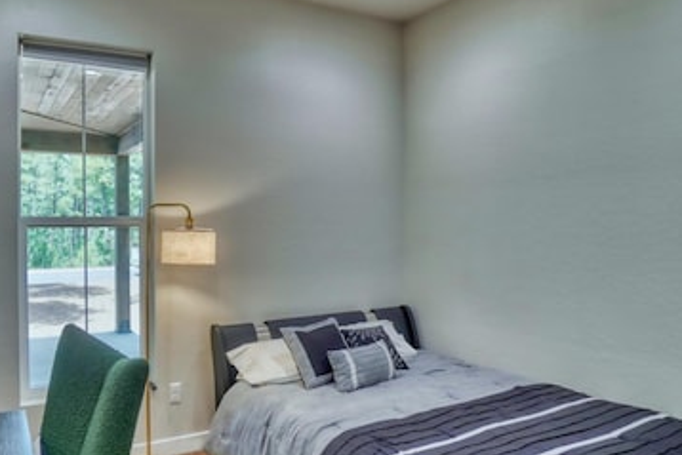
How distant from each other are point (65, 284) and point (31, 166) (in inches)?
28.0

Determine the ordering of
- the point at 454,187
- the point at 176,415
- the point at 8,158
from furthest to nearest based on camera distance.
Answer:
the point at 454,187 > the point at 176,415 > the point at 8,158

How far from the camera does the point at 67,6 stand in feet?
9.82

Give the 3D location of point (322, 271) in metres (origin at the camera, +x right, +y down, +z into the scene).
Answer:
(-0.14, 0.31, 3.97)

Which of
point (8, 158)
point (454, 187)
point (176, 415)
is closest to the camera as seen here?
point (8, 158)

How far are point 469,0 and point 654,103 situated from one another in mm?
1453

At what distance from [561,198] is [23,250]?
307cm

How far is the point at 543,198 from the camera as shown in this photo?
3.49 m

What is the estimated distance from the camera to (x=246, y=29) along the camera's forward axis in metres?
3.63

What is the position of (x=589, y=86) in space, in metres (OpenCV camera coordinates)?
(1.33, -0.77, 3.26)

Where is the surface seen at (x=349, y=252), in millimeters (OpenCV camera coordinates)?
(43, 178, 4112)

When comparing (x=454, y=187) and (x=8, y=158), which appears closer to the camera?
(x=8, y=158)

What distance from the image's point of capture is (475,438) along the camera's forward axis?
8.10 feet

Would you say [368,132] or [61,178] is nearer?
[61,178]

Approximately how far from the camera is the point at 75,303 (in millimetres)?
3157

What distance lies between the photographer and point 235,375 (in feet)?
11.0

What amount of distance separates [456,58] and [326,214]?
1396 millimetres

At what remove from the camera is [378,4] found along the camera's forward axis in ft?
13.2

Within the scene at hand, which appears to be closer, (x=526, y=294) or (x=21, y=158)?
(x=21, y=158)

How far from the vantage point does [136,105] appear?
337 cm

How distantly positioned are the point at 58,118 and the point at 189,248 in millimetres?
1107

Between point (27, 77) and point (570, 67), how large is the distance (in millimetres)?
3083

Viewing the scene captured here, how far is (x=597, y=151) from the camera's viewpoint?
10.6ft
